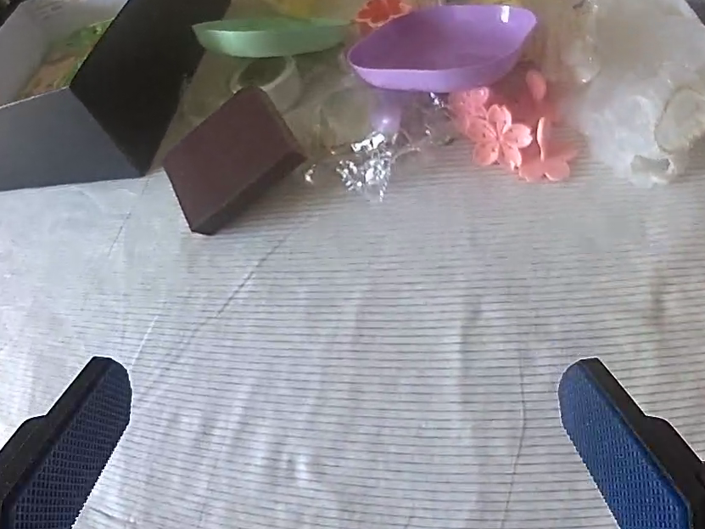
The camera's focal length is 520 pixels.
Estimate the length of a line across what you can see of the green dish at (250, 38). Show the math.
Actual span ≈ 12.7 cm
Edge pixels: (199, 41), (347, 31)
Apparent span = √((347 − 199)² + (41 − 31)²) = 148 px
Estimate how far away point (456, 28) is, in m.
0.396
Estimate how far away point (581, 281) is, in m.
0.276
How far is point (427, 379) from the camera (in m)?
0.273
